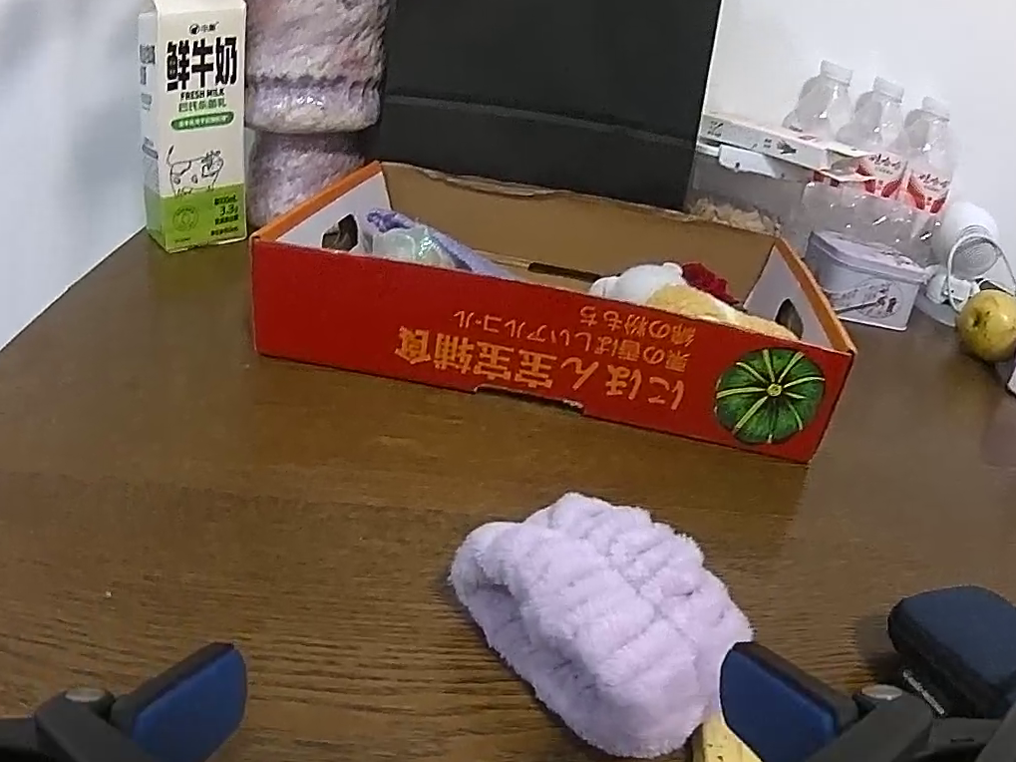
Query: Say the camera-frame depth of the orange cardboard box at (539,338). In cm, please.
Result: 37.3 centimetres
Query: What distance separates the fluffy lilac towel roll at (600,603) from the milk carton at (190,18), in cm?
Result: 50.6 centimetres
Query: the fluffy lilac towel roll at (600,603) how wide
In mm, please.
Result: 81 millimetres
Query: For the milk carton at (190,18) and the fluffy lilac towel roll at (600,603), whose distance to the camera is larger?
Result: The milk carton
